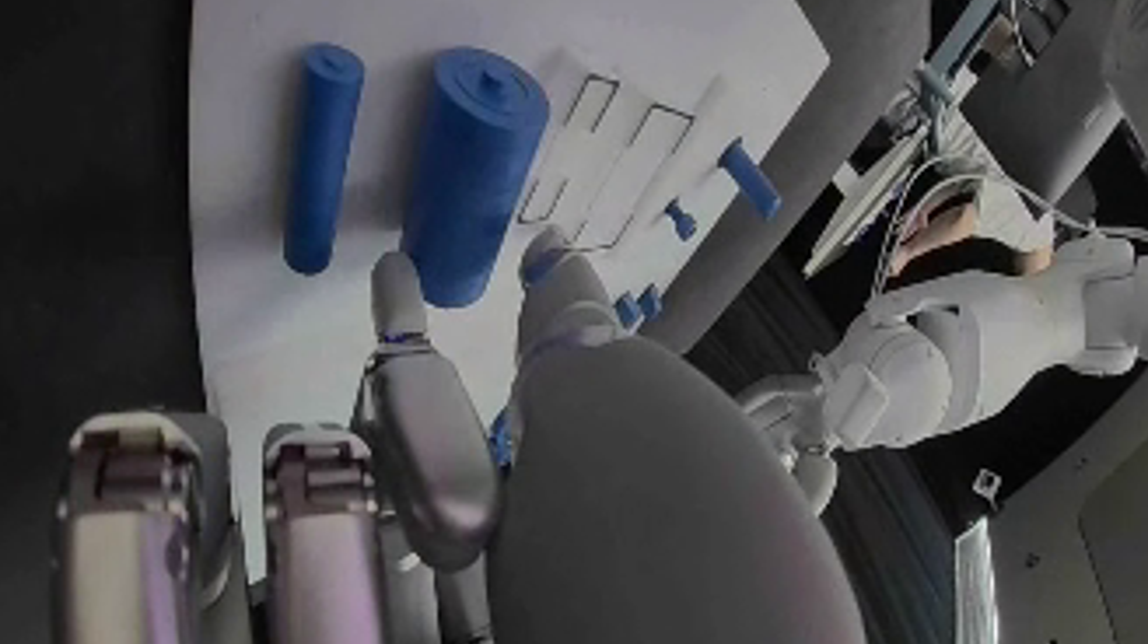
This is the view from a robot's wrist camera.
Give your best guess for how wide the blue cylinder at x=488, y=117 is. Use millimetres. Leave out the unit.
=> 28
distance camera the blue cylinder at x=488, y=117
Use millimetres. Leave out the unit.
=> 109
